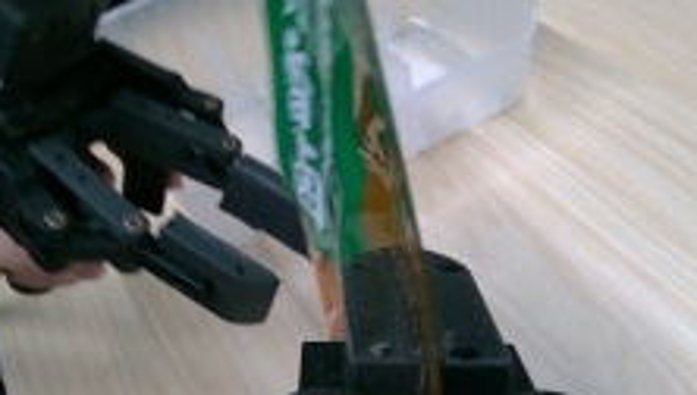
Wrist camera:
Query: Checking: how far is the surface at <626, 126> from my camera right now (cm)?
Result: approximately 39.3 centimeters
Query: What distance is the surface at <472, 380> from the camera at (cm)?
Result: approximately 7.2 centimeters
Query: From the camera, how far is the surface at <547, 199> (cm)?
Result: approximately 36.4 centimeters
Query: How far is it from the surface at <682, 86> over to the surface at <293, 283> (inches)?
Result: approximately 10.1 inches
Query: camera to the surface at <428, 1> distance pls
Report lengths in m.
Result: approximately 0.495 meters
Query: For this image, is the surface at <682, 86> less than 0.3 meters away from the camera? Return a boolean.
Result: false
